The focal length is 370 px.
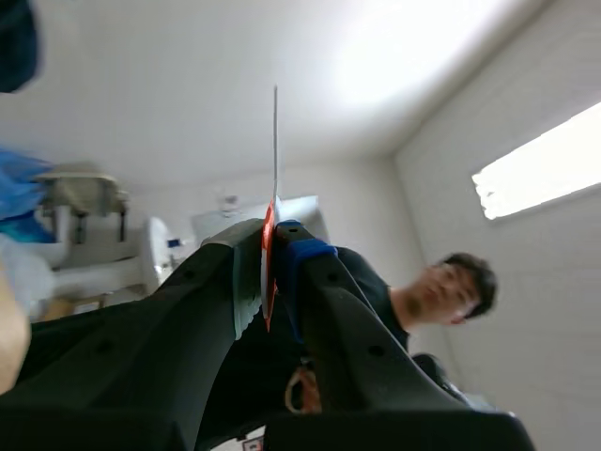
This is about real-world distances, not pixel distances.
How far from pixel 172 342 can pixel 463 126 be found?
7.160ft

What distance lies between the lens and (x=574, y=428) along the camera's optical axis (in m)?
1.732

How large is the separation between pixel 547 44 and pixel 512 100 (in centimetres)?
26.1

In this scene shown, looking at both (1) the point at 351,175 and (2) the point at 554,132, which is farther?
(1) the point at 351,175

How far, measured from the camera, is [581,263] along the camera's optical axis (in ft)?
4.969

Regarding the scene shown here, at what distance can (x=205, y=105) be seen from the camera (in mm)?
1626

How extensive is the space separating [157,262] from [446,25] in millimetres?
1822

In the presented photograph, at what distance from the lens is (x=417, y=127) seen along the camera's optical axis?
7.653 ft

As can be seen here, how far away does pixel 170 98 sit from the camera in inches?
59.77

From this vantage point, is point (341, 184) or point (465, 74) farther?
point (341, 184)

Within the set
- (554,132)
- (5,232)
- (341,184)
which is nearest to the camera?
(554,132)

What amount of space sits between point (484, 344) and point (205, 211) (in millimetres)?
1960

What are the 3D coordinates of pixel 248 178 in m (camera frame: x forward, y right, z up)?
(2.538, -0.399, 0.311)

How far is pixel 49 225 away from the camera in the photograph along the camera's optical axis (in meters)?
1.851

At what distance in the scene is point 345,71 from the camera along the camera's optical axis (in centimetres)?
161.2

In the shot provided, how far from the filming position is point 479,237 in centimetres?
206.4

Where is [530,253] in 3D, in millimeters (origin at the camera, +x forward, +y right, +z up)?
(1756, 1081, -145)

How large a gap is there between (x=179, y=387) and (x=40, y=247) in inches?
91.04

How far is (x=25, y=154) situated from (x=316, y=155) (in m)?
1.569

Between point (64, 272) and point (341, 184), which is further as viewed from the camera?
point (341, 184)

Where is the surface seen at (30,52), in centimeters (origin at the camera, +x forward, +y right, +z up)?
(49.9, -38.0, 23.6)

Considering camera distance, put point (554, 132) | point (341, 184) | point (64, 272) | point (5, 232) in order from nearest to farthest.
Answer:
point (554, 132) → point (5, 232) → point (64, 272) → point (341, 184)

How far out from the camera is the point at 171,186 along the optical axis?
94.29 inches
